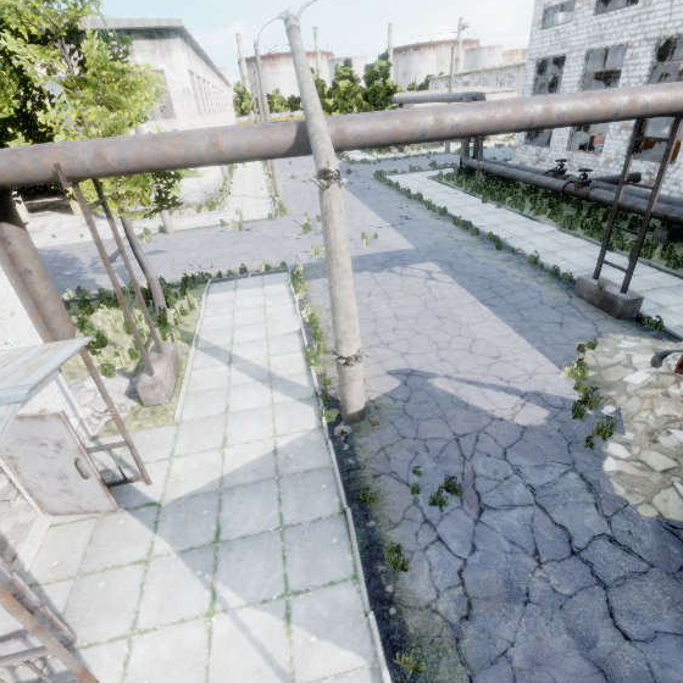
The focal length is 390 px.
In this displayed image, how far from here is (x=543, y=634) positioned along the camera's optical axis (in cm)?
471

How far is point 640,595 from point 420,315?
25.9 feet

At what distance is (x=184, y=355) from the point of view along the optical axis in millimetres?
10720

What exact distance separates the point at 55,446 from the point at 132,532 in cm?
183

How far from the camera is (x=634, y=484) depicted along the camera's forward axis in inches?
247

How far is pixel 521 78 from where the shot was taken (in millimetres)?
57558

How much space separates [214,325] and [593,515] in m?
10.4

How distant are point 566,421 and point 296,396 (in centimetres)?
552

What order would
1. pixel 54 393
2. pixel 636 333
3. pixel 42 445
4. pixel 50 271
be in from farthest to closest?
pixel 50 271, pixel 636 333, pixel 54 393, pixel 42 445

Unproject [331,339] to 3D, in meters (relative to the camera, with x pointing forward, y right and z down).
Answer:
(10.84, -0.29, -0.06)

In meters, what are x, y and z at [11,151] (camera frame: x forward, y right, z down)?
(6.26, -5.34, -3.08)

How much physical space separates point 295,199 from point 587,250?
18.5 m

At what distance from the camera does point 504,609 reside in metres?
4.96

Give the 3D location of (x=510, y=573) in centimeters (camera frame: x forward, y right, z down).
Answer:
(535, 229, 315)

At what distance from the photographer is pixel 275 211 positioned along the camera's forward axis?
79.6ft

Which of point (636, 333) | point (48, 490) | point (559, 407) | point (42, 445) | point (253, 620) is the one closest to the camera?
point (253, 620)

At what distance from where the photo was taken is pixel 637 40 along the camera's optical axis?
742 inches

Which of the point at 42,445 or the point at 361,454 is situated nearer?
the point at 42,445

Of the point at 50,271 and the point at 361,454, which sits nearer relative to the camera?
the point at 361,454

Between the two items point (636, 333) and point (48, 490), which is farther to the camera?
point (636, 333)

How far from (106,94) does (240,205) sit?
16.5 m

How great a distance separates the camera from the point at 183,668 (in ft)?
15.5

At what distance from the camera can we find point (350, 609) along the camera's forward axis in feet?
16.8
